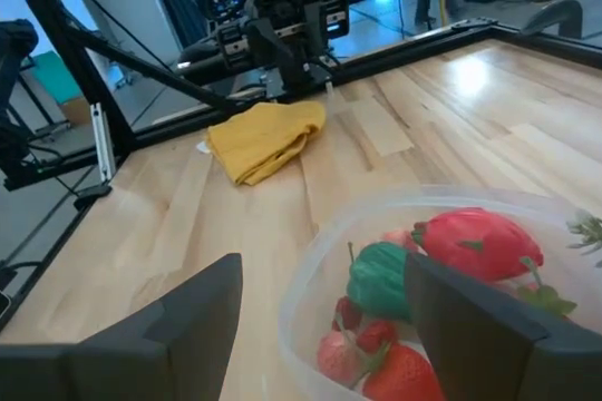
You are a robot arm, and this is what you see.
| tool-frame up/down offset to the red strawberry at pixel [378, 334] | down by 3 in |
| tool-frame up/down offset to the produce at pixel [348, 311] | down by 4 in |
| tool-frame up/down offset to the container at pixel [591, 285] | down by 3 in |
| jaw tip to the red strawberry-like toy at pixel [469, 238] distance | 6 in |
| lateral correction for the produce at pixel [348, 311] | right |
| the produce at pixel [348, 311] distance along gripper axis | 4 in |
| the red strawberry at pixel [378, 334] approach depth from the gripper tips | 3 in |
| the red strawberry at pixel [378, 334] left or right of hand | right |
